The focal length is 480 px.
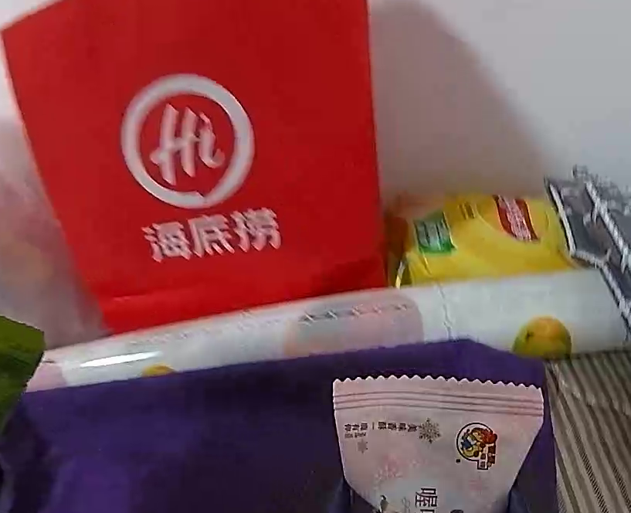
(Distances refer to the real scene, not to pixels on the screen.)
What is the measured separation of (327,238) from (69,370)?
19.9 centimetres

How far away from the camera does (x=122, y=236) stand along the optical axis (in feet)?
1.033

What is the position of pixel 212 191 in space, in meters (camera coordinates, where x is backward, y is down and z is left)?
(-0.291, -0.042, 0.065)

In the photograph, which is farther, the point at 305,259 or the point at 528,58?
the point at 528,58

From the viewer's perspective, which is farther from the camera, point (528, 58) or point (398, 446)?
point (528, 58)

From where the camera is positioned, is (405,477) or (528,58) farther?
(528,58)

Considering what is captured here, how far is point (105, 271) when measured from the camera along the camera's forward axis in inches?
13.05

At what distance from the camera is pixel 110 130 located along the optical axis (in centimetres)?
27.2

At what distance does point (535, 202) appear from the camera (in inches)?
14.67

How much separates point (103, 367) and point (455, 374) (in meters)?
0.228

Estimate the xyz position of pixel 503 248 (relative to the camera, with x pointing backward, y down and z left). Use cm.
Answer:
(-32.9, -0.9, -13.6)

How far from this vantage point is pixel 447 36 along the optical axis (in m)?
0.348

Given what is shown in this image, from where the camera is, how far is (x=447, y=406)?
0.104m

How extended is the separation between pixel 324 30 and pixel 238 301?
0.189m

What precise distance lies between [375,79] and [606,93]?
0.204m

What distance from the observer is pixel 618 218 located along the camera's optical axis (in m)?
0.256

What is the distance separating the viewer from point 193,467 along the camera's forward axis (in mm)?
255
